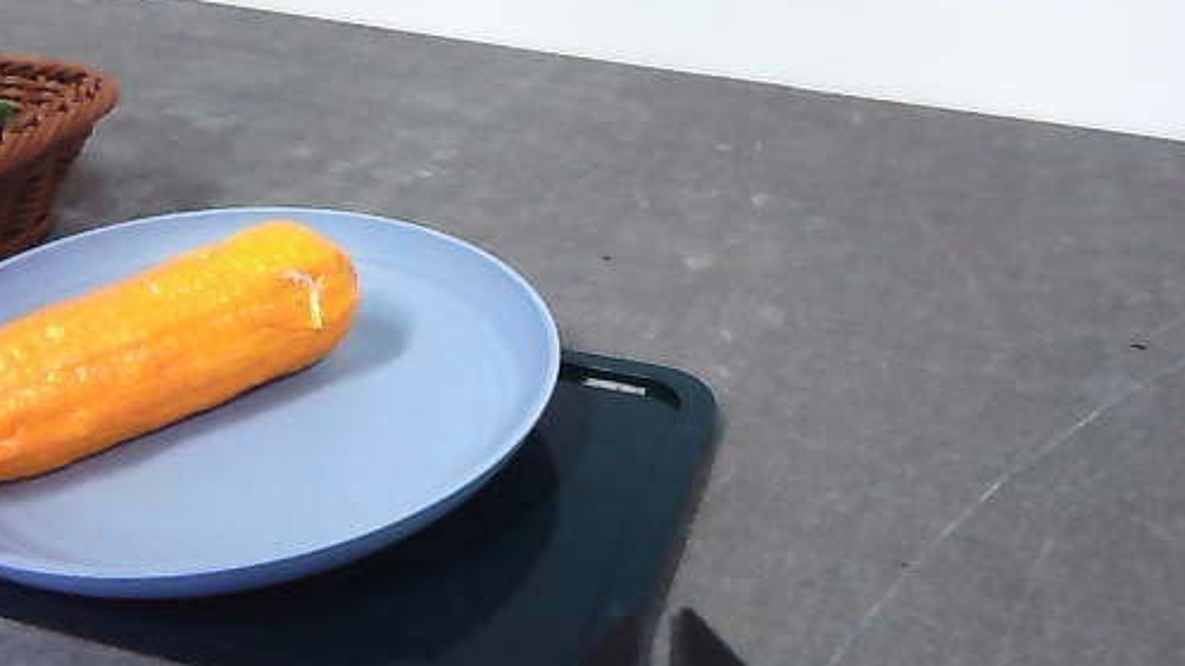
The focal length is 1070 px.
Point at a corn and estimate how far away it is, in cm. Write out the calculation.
Location: (120, 362)
Endpoints: (90, 294), (144, 431)
Size in pixels = √((144 - 90)² + (431 - 294)²) = 147 px
Actual size ≈ 4.3 cm
Distance from the camera = focal length · actual size / size in pixels = 1070 · 4.3 / 147 = 31.3 cm
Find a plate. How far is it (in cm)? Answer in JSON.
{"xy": [331, 460], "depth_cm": 32.4}
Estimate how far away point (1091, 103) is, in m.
0.67
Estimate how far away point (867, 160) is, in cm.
60.2
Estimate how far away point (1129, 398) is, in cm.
40.7
